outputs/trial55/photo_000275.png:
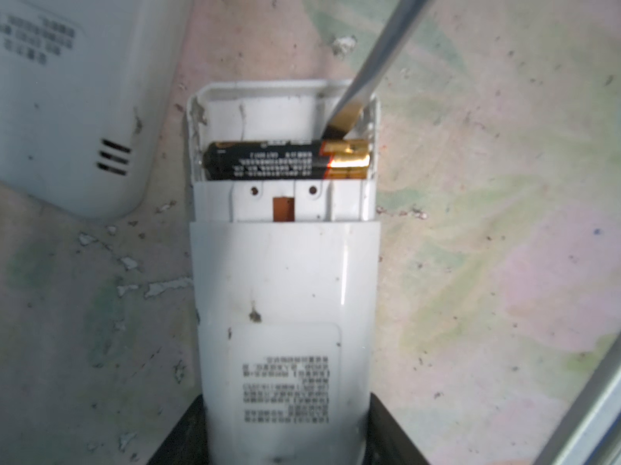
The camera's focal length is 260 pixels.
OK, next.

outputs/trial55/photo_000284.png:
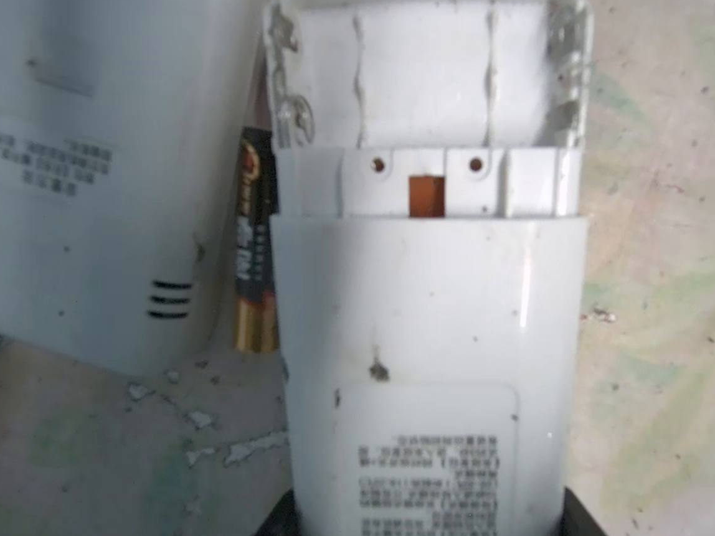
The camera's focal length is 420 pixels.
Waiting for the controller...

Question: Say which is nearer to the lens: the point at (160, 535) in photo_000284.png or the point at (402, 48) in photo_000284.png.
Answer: The point at (402, 48) in photo_000284.png

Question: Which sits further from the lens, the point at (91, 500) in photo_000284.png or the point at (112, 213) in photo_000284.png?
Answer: The point at (91, 500) in photo_000284.png

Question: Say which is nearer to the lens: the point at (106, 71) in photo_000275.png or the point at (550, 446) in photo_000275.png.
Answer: The point at (106, 71) in photo_000275.png

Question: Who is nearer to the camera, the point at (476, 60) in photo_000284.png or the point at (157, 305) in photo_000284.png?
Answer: The point at (476, 60) in photo_000284.png

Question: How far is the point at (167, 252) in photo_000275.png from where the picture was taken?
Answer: About 0.084 metres

